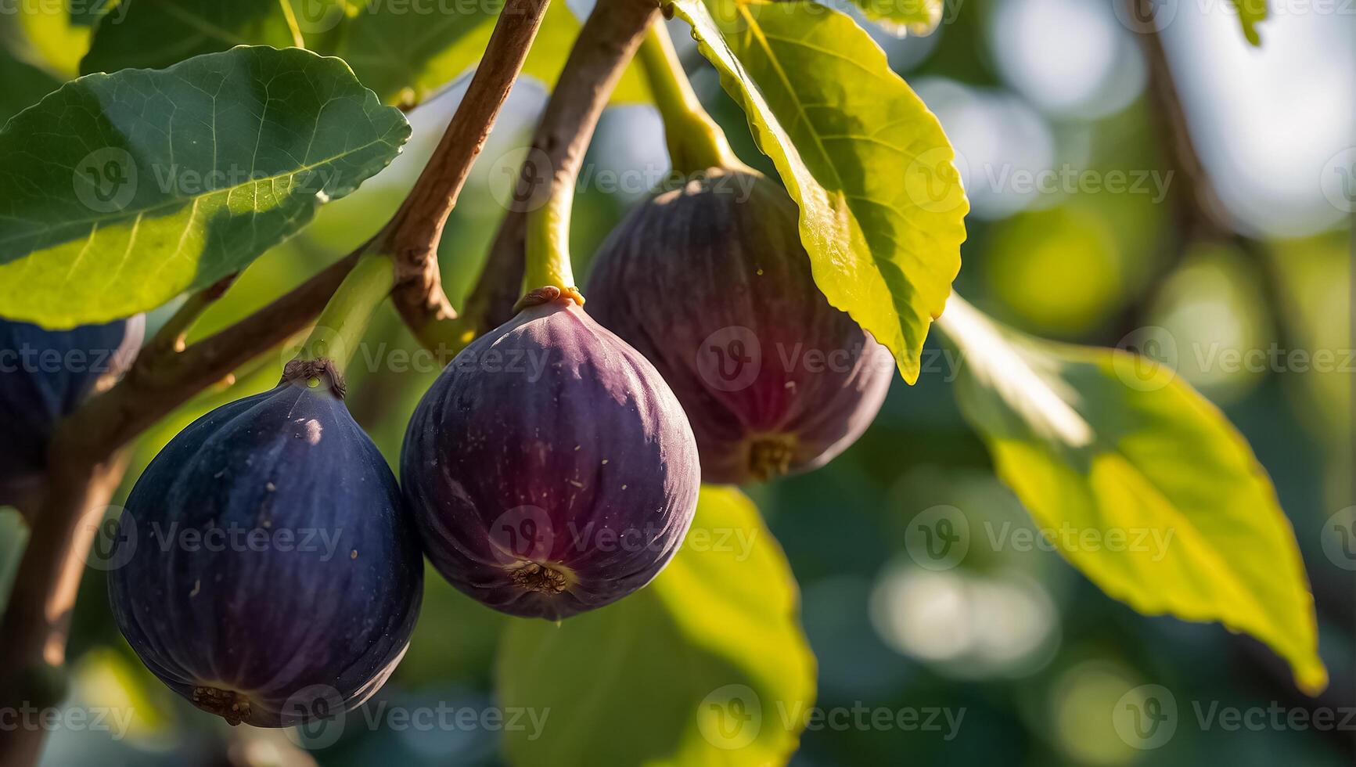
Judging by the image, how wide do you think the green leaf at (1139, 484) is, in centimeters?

4.1 centimeters.

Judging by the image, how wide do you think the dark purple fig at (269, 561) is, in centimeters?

4.8 centimeters.

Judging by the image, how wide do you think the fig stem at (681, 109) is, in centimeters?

0.7 centimeters.

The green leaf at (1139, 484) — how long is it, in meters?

0.103 meters.

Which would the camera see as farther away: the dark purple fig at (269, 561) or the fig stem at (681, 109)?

The fig stem.

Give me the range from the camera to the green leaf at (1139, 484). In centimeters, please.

35.3 centimeters.

